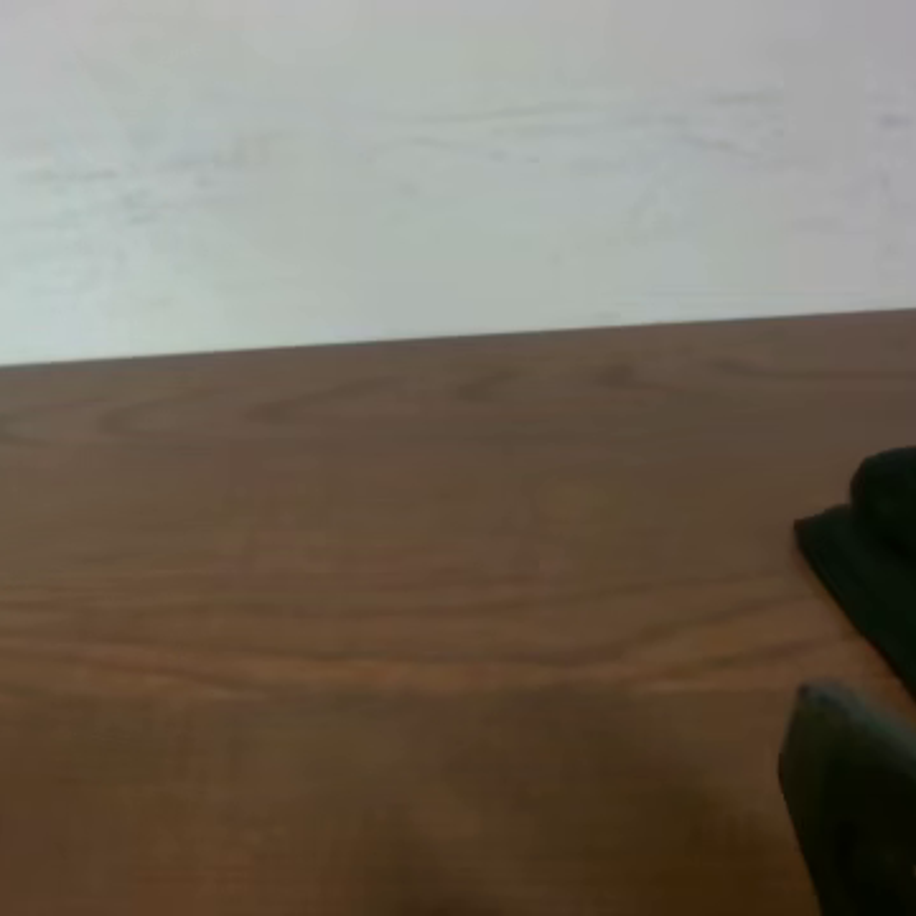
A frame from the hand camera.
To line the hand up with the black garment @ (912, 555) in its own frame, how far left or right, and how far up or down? right: 22.3 centimeters / down: 10.8 centimeters
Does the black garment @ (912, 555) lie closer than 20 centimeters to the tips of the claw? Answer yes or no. no
